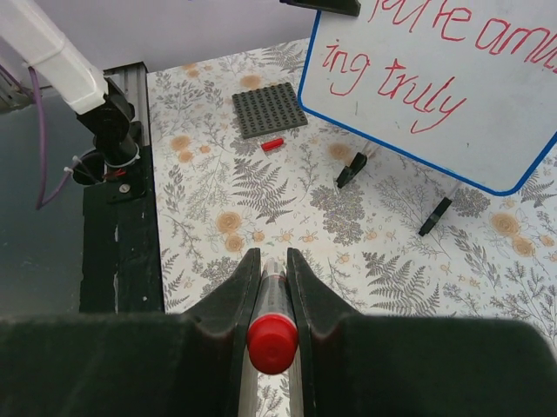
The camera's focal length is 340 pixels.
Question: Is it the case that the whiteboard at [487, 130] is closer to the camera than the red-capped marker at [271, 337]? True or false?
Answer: False.

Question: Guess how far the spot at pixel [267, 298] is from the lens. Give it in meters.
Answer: 0.093 meters.

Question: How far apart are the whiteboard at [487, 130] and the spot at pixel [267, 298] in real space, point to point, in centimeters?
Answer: 39.0 centimeters.

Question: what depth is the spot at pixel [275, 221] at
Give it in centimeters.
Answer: 54.9 centimeters.

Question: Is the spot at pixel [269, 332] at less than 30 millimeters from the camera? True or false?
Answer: False.

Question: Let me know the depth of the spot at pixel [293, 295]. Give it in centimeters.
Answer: 9.3 centimeters.

